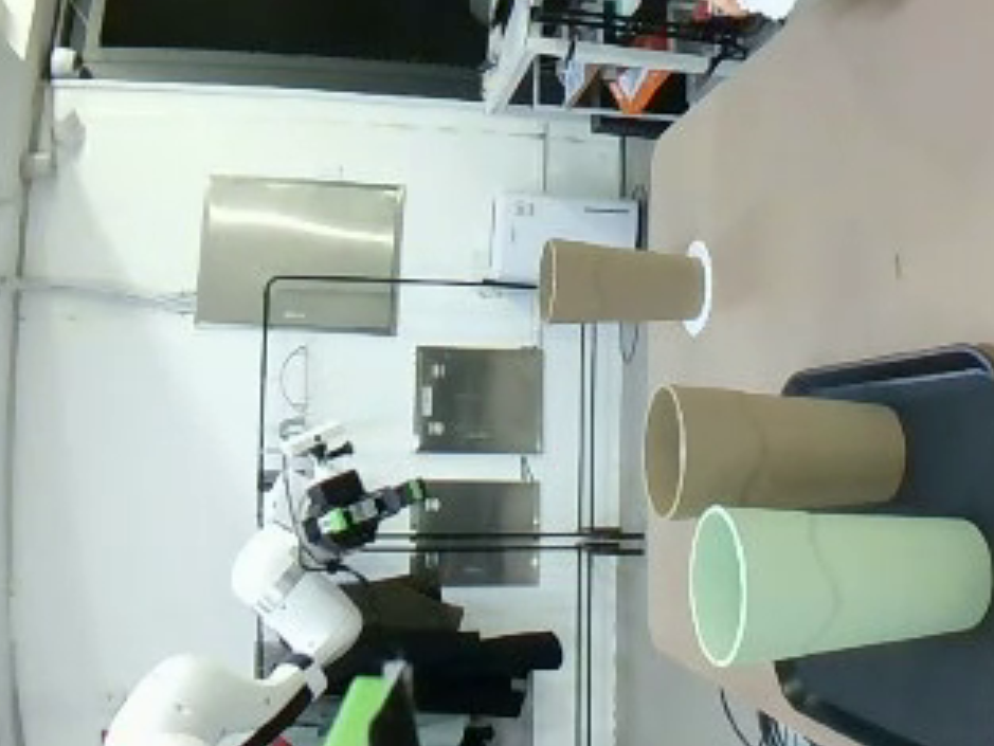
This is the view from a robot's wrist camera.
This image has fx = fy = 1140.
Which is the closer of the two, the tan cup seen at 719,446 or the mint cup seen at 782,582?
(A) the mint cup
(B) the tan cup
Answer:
(A)
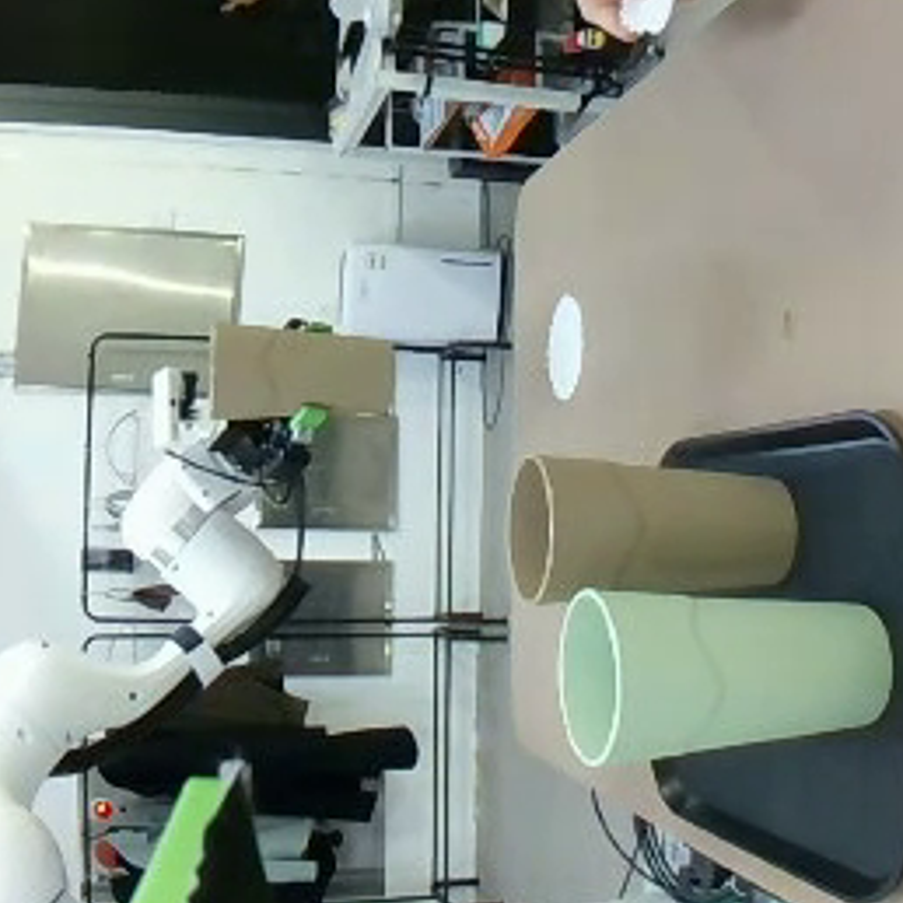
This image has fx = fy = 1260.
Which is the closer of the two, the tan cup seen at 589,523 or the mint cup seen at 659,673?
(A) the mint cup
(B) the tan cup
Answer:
(A)
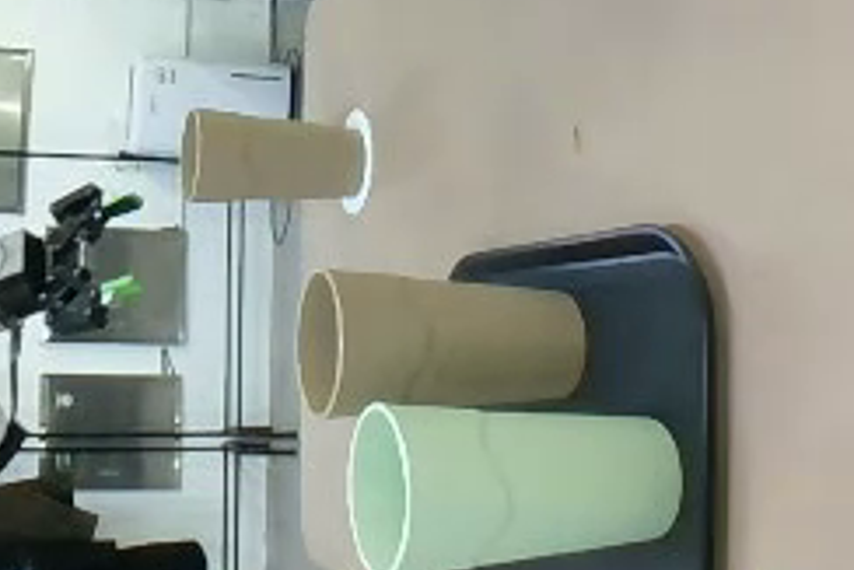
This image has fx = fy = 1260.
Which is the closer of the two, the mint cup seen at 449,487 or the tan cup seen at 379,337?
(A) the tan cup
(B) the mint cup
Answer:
(B)
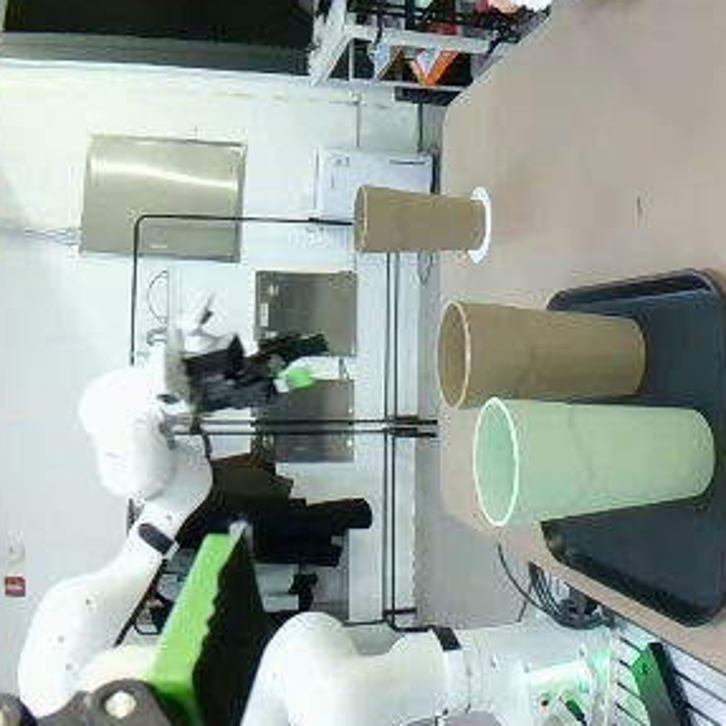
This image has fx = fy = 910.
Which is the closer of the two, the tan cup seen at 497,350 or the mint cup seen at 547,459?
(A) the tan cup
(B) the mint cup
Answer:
(B)
